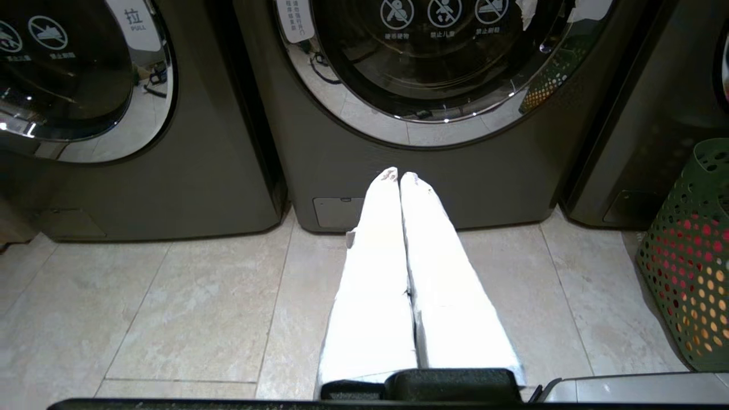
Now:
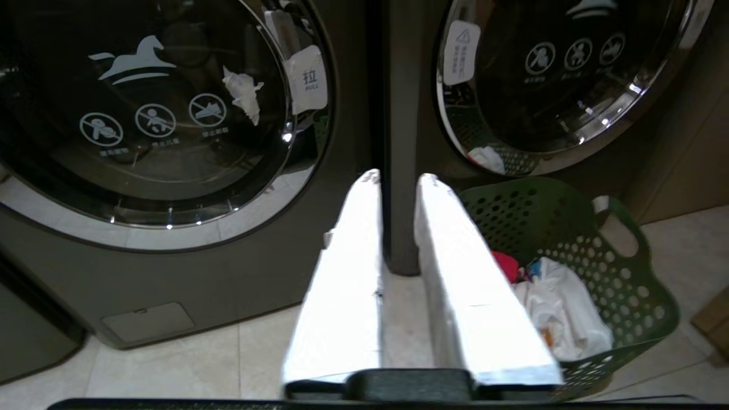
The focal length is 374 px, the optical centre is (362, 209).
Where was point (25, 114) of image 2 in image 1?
out of view
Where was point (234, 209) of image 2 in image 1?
[469, 115]
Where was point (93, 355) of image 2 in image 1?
[289, 232]
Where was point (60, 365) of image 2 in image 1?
[264, 234]
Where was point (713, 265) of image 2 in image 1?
out of view
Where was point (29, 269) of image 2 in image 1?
[286, 137]
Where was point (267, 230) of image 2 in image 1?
[484, 145]
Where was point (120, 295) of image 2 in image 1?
[338, 180]
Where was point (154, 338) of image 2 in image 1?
[343, 229]
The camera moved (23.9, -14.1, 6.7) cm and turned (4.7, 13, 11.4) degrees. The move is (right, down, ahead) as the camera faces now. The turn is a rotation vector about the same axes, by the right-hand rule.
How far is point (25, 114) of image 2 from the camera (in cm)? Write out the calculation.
Match in image 1: out of view, so can't triangulate
Depth ≈ 49.7 cm
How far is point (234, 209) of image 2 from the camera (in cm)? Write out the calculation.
Match in image 1: (469, 115)
Lens distortion: small
With the camera's turn undone = (469, 115) rotated by (-4.7, -13, -11.4) degrees = (364, 139)
Parallax in x = 364 - 234 = 130 px
Pixels from centre = 364 - 362 = 2 px
Depth = (focal length · move right - pixels from centre · move ahead) / parallax = (374 · 23.9 - 2 · 6.7) / 130 = (8938.6 - 13.4) / 130 = 8925.2 / 130 = 68.7 cm
